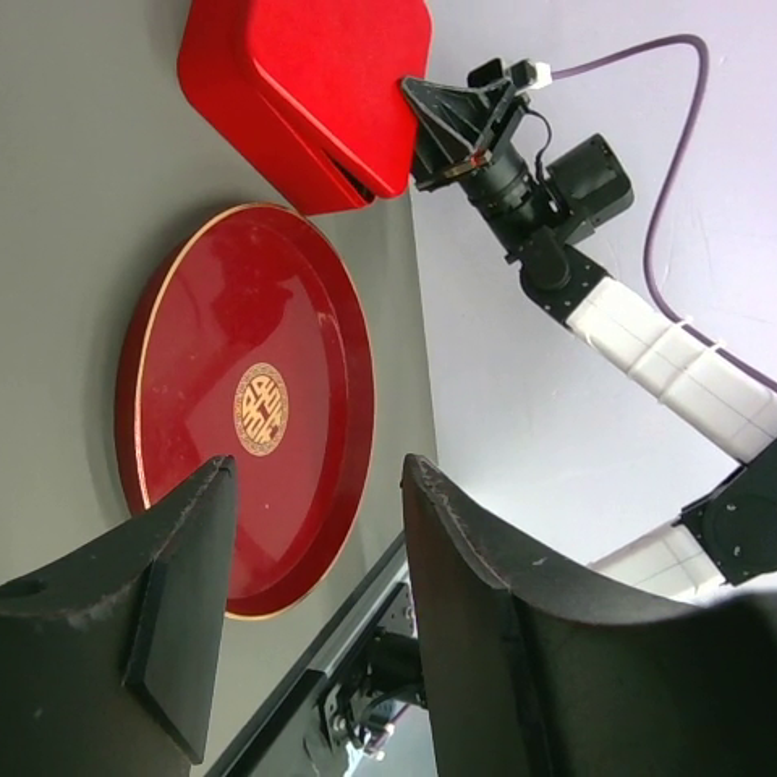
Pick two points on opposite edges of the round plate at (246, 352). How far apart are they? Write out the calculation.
Actual span ≈ 28.8 cm
Edges: (244, 206), (244, 617)
Apparent span = 617 - 206 = 411 px
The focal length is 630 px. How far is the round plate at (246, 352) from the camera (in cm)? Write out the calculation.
Distance from the camera = focal length × actual span / apparent span = 630 × 28.8 / 411 = 44.1 cm
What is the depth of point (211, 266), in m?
0.429
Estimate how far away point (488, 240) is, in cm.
76.5
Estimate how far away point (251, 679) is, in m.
0.489
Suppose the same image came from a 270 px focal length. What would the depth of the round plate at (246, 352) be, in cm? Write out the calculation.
Distance from the camera = focal length × actual span / apparent span = 270 × 28.8 / 411 = 18.9 cm
